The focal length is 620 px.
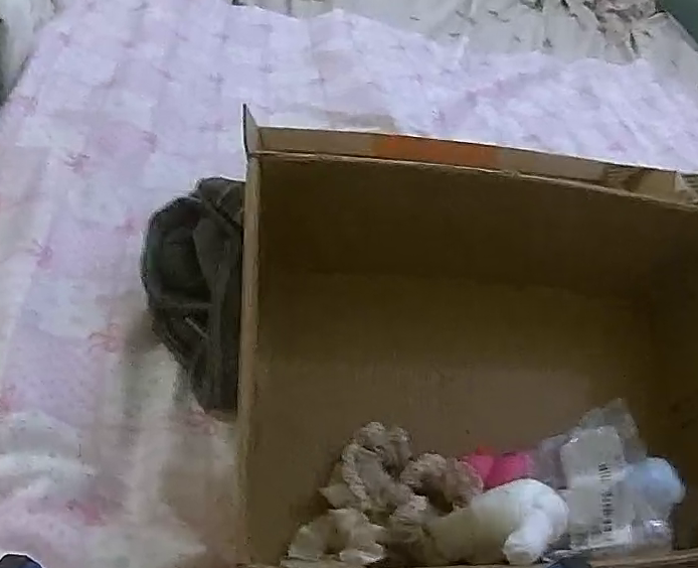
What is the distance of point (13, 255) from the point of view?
391 millimetres

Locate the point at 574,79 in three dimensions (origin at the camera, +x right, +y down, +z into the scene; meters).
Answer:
(0.365, -0.339, 0.920)

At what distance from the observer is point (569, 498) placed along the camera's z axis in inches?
9.97

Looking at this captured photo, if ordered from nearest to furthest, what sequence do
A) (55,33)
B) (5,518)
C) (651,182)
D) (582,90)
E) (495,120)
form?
(5,518)
(651,182)
(55,33)
(495,120)
(582,90)

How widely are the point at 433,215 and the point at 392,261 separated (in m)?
0.050

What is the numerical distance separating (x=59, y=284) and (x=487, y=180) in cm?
28.4

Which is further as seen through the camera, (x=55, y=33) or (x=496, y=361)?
(x=55, y=33)

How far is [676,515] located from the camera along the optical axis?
0.315 meters

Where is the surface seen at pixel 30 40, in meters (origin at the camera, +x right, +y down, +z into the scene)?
(-0.317, -0.264, 0.546)

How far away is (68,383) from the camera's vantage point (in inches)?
13.19

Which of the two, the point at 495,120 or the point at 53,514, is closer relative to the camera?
the point at 53,514

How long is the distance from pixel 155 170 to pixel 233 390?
277mm

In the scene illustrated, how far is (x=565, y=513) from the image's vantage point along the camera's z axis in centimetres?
24.8

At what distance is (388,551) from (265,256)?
17.3 cm

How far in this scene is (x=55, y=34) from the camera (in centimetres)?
57.8

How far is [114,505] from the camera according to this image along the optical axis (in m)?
0.287

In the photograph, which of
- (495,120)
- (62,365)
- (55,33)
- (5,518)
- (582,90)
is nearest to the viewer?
(5,518)

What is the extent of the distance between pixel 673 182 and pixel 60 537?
1.412 feet

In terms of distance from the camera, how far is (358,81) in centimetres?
71.3

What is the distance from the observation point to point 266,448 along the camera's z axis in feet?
1.026

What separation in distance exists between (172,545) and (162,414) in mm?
87

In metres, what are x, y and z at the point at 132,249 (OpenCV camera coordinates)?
(-0.162, -0.029, 0.447)
